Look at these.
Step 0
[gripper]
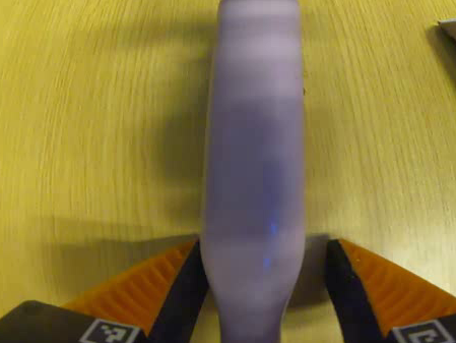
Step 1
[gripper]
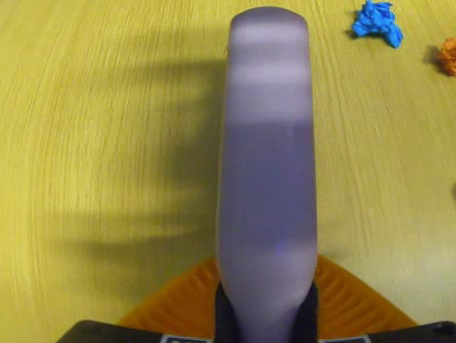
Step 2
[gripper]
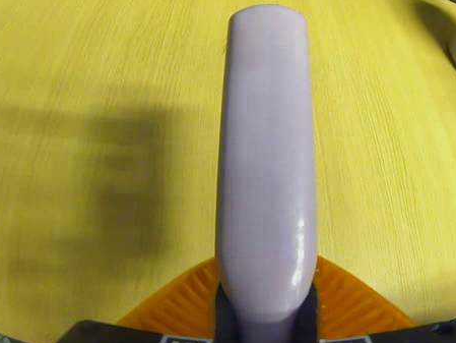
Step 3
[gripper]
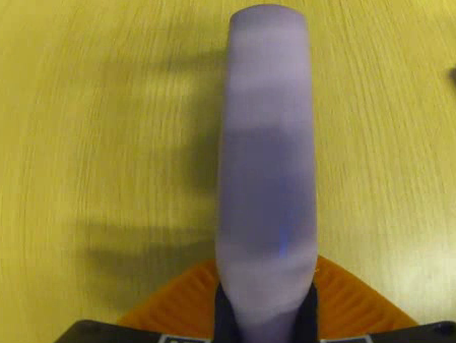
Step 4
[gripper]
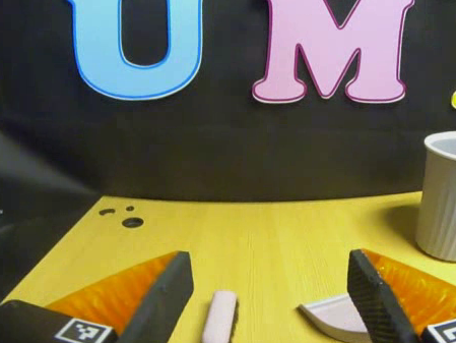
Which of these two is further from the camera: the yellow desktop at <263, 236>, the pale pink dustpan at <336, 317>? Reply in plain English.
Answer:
The yellow desktop is further away.
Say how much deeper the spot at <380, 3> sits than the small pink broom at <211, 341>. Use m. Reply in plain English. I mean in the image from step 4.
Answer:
I'd say 0.180 m.
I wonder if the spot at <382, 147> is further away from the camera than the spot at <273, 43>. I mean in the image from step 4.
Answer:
Yes.
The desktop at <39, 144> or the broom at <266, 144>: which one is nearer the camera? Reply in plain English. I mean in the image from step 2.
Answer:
The broom, it seems.
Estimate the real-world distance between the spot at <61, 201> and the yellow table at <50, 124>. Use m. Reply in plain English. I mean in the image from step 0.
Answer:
Just about 0.053 m.
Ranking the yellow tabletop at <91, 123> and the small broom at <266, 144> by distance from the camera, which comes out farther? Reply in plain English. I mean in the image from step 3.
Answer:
The yellow tabletop lies farther out.
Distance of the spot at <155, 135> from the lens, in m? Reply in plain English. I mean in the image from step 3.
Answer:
Roughly 0.216 m from the viewpoint.
